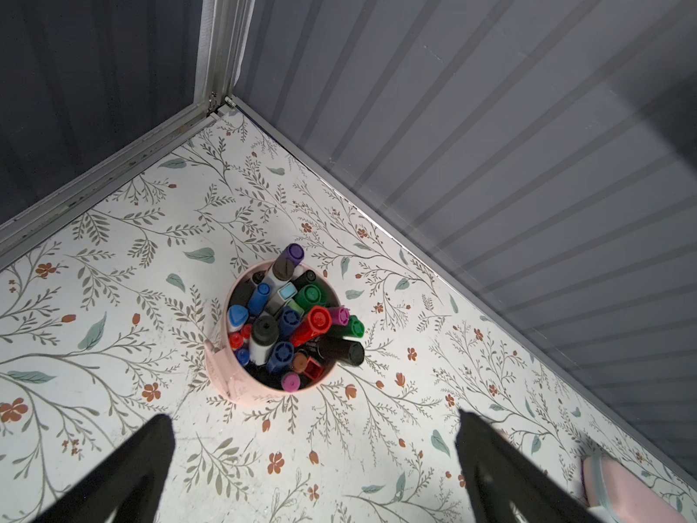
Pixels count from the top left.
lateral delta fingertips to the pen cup Left: 5.9 cm.
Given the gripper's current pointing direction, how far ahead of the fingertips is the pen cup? 8.6 cm.
